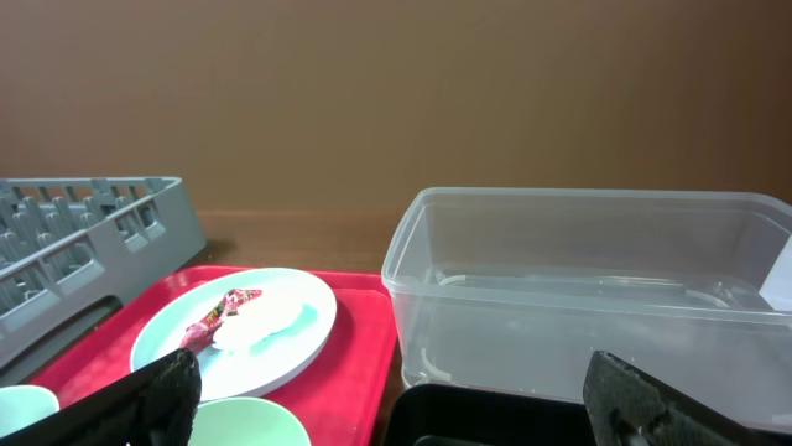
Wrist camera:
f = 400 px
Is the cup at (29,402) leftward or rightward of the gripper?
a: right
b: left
b: left
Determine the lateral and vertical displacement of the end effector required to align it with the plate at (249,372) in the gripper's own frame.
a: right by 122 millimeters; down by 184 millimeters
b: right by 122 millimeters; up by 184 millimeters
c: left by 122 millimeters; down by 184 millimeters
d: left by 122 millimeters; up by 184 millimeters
c: left by 122 millimeters; down by 184 millimeters
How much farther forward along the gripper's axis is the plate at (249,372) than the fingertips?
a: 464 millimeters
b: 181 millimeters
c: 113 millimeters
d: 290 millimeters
b: 181 millimeters
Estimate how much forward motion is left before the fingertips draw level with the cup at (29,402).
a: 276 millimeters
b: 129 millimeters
b: 129 millimeters
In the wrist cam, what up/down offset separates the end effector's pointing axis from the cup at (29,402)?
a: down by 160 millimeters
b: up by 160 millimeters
a: down by 160 millimeters
